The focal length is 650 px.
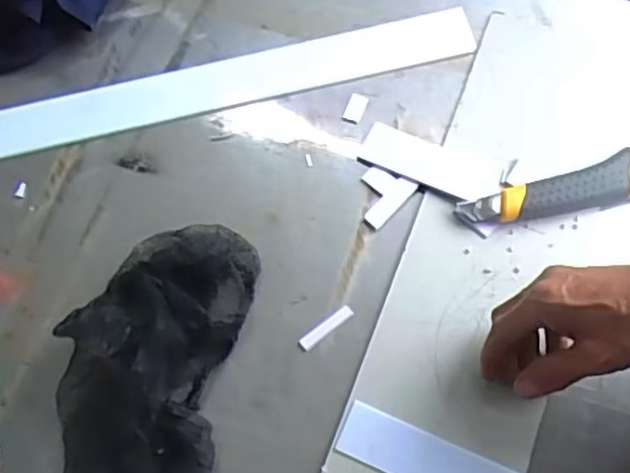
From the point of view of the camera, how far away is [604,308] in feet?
1.300

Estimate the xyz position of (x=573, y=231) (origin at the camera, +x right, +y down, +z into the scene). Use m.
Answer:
(0.214, -0.004, 0.536)

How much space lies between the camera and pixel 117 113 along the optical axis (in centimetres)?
60.0

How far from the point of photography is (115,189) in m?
0.582

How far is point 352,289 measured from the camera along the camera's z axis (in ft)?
1.747

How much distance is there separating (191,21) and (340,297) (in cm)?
31.7

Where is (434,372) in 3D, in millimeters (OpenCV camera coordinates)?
(92, 104, 500)

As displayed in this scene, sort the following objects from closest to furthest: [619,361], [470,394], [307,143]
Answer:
[619,361], [470,394], [307,143]

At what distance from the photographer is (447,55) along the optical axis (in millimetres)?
610

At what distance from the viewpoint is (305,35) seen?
622 millimetres

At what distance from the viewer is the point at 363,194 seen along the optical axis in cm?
56.0

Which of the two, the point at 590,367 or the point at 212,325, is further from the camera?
the point at 212,325

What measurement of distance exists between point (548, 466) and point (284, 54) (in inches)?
16.39

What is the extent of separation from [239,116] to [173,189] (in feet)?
0.292

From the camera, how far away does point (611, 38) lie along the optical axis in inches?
24.08

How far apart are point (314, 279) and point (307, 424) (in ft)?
0.377

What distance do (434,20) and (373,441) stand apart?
15.39 inches

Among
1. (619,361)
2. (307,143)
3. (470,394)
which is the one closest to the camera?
(619,361)

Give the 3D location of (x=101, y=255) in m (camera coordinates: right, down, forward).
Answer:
(-0.183, 0.016, 0.563)

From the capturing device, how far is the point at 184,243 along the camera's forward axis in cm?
53.7

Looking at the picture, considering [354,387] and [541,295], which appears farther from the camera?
[354,387]

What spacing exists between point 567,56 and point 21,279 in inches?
21.02

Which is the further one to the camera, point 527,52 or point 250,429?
point 527,52
